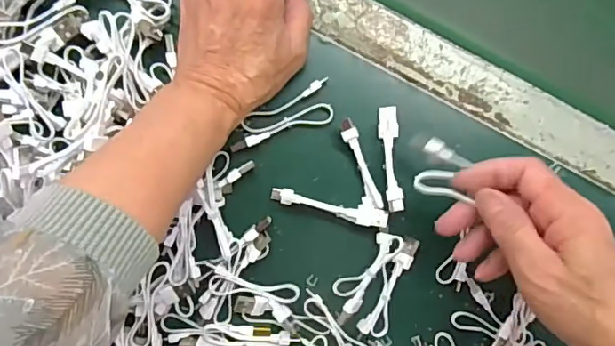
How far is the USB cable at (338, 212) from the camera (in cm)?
37.7
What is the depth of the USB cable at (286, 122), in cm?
37.5
